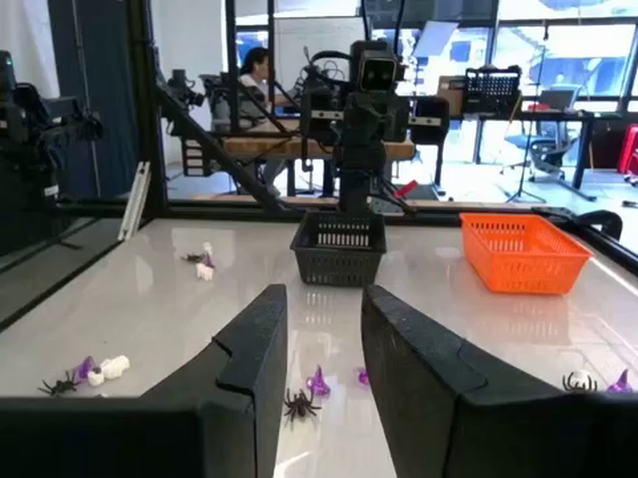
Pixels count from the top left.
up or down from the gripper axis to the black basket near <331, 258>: down
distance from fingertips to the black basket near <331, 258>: 40.4 centimetres
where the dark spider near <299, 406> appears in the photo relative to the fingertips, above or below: below
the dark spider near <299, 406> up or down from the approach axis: down
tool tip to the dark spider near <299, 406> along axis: 16.1 centimetres
